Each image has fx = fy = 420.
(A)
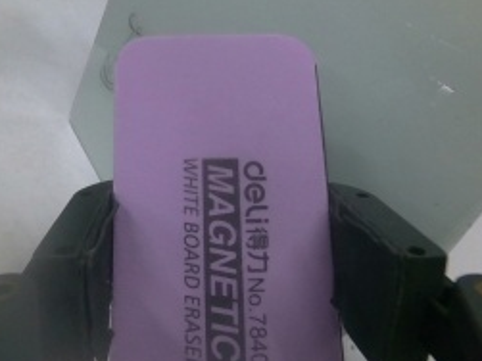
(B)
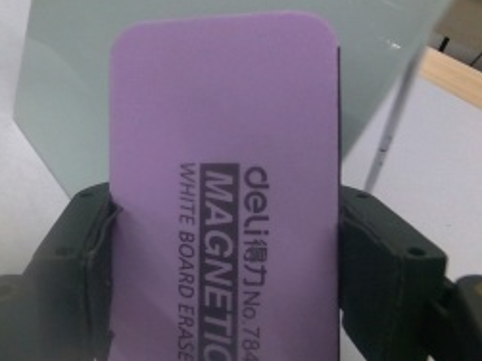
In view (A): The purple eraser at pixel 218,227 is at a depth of 0.089 m.
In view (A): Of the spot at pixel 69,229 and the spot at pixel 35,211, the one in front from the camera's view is the spot at pixel 69,229.
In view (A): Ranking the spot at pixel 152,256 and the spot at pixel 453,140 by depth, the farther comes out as the spot at pixel 453,140.
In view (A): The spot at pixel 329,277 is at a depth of 0.089 m.
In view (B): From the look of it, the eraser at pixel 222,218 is 0.080 m from the camera.
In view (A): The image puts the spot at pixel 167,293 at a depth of 0.086 m.
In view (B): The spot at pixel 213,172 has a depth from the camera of 0.080 m.
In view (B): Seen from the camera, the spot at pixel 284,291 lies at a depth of 0.078 m.
